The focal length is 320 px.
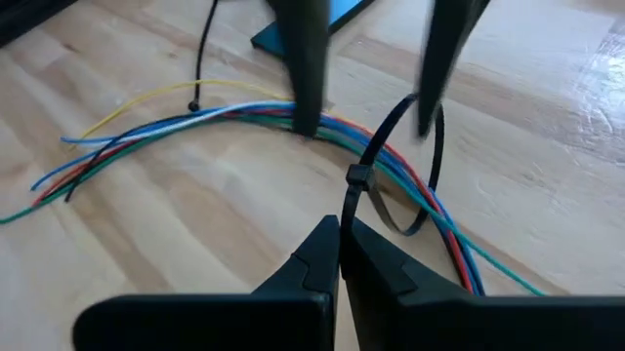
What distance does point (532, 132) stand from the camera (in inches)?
7.60

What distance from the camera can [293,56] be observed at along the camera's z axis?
110mm

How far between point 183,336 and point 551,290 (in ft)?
0.570

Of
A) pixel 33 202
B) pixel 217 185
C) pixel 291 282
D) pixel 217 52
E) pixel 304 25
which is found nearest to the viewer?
pixel 291 282

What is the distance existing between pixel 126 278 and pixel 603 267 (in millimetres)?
253

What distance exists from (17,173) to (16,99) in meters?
0.105

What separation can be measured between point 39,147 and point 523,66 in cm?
38.5

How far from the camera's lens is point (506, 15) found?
0.824 feet

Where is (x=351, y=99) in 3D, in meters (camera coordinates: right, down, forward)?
(0.028, -0.055, 0.232)

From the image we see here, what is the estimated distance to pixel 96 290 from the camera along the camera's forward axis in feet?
0.615

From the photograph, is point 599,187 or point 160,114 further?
point 160,114

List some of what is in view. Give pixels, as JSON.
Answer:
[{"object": "black plastic zip tie", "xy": [359, 176]}]

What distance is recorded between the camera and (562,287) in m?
0.148

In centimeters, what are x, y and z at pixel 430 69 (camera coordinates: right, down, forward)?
(3.6, -3.3, 9.8)

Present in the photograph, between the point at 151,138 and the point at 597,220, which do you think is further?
the point at 151,138

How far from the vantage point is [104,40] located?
33.9cm

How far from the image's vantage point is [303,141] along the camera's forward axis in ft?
0.721

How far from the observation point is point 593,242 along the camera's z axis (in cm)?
15.5
